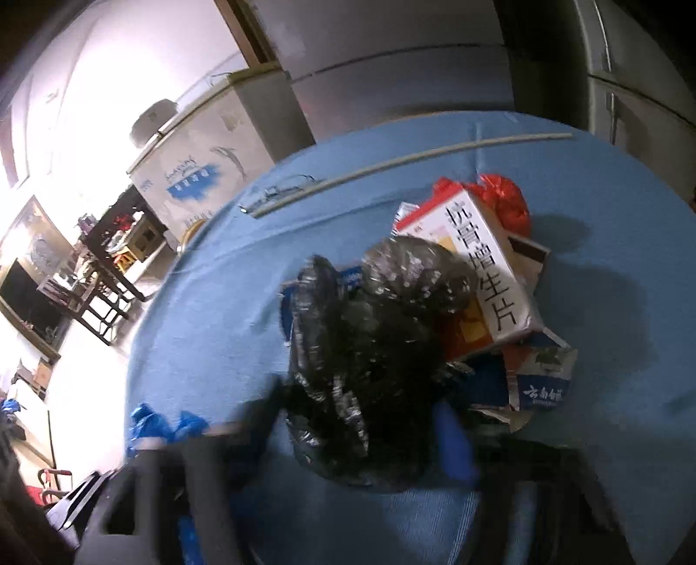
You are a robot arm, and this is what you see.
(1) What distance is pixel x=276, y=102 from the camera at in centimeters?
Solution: It's about 77.6 cm away.
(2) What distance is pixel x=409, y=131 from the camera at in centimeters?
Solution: It's about 40.9 cm away.
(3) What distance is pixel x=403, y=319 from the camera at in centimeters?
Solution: It's about 9.9 cm away.
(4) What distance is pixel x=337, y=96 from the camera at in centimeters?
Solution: It's about 54.4 cm away.
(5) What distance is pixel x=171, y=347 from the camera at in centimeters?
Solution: It's about 24.4 cm away.
